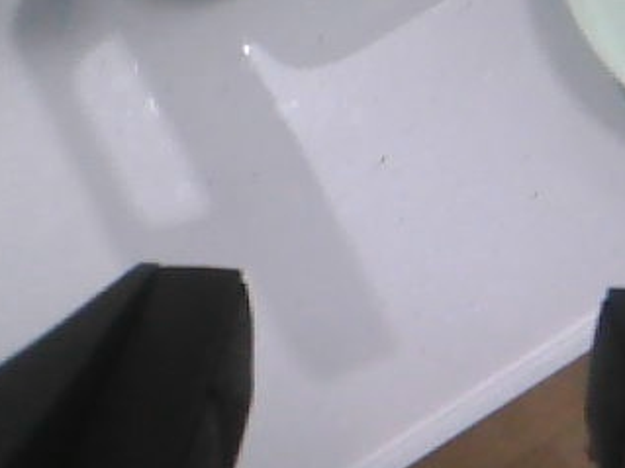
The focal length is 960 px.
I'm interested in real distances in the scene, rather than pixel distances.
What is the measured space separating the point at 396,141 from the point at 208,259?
0.09 m

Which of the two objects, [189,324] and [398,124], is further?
[398,124]

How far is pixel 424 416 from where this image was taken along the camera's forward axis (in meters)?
0.34

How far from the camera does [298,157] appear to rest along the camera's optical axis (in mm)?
380

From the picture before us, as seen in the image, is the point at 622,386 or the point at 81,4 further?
the point at 81,4

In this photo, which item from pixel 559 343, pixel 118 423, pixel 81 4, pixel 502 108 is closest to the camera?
pixel 118 423

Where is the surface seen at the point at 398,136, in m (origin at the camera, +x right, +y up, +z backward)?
(0.033, 0.038, -0.370)

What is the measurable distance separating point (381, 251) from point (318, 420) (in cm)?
6.4

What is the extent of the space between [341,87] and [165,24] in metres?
0.09

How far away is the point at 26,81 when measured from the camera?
0.42 m

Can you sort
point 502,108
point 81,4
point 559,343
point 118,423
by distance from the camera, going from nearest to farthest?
point 118,423 → point 559,343 → point 502,108 → point 81,4

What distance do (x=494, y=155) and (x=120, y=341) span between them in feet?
0.90

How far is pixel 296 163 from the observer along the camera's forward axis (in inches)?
14.94

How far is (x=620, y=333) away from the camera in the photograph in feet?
0.33

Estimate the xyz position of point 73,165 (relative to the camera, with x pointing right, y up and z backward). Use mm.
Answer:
(-97, 29, -407)

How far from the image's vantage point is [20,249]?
0.40 metres

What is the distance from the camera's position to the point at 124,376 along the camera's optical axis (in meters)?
0.10

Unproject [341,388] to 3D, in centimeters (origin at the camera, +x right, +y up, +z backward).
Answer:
(1.1, -5.5, -35.4)

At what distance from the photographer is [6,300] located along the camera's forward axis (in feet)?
1.31

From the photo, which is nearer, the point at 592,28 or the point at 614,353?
the point at 614,353

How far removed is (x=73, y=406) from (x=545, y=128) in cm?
29.1

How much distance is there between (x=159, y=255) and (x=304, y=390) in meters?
0.08

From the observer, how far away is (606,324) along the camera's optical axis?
0.346 feet
